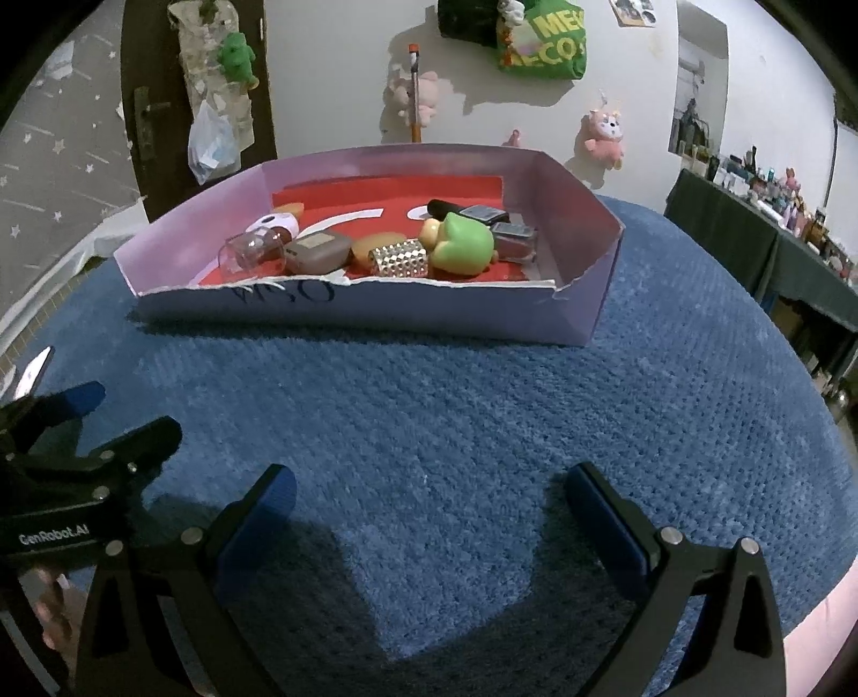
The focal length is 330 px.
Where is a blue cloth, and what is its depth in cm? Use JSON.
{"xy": [433, 562], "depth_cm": 9.3}
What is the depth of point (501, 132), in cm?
103.0
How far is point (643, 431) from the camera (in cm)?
12.1
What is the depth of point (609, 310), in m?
0.182
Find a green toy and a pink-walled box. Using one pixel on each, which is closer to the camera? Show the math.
Green toy: pixel (463, 250), depth ≈ 18.2 cm
Pink-walled box: pixel (558, 308), depth ≈ 13.6 cm
Depths: 13.6 < 18.2
Answer: pink-walled box
